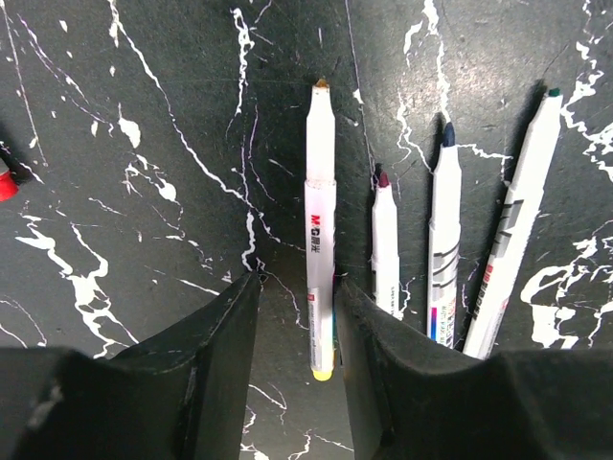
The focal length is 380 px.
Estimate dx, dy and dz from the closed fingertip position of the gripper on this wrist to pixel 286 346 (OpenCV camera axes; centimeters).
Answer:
(-0.4, 3.3, 2.4)

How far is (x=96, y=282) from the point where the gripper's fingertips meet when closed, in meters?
0.081

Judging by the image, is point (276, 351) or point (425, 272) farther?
point (276, 351)

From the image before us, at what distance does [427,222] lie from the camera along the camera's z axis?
5.22 inches

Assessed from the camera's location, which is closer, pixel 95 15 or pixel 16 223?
pixel 95 15

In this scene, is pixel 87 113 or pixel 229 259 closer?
pixel 87 113

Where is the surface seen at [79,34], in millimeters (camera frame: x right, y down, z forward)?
(-59, -53, 99)

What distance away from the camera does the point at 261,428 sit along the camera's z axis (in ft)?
0.711

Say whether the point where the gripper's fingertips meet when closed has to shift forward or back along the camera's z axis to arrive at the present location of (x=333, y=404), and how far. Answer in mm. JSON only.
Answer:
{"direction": "forward", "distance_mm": 52}

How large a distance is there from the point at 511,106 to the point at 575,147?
0.088 ft

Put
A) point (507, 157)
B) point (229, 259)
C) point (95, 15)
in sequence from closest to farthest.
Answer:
1. point (95, 15)
2. point (507, 157)
3. point (229, 259)

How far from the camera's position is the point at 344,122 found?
0.368ft

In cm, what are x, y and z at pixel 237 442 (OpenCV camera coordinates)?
(-1.8, 6.0, 10.7)

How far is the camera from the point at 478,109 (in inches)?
4.31

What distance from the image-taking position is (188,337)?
83 millimetres

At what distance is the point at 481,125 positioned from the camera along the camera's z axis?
11.2 cm

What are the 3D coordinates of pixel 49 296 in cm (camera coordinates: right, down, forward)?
(-10.5, 2.7, 15.6)

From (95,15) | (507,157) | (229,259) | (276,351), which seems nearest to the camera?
(95,15)

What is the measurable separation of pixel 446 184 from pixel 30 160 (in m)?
0.133

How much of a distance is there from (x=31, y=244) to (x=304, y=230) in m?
0.103

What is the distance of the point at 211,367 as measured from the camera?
75 millimetres

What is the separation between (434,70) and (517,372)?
0.093m

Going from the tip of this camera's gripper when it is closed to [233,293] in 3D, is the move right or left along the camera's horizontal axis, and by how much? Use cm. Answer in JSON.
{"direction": "left", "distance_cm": 1.9}

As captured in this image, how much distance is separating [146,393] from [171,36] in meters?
0.090

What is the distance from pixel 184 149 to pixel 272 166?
28 millimetres

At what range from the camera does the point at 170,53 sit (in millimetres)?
102

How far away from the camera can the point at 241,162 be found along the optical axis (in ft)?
0.394
